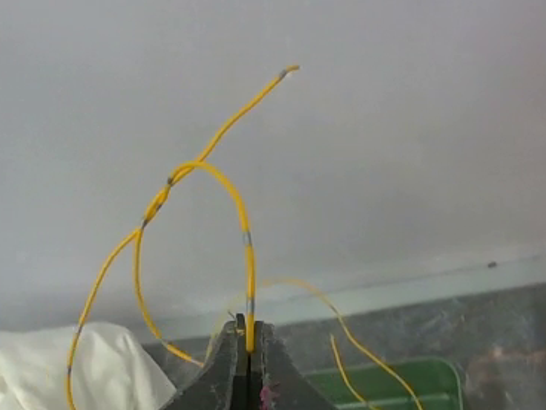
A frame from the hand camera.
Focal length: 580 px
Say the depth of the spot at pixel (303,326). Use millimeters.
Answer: Roughly 429 mm.
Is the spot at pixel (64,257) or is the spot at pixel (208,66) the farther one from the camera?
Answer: The spot at pixel (64,257).
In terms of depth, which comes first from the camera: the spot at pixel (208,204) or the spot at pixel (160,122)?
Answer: The spot at pixel (160,122).
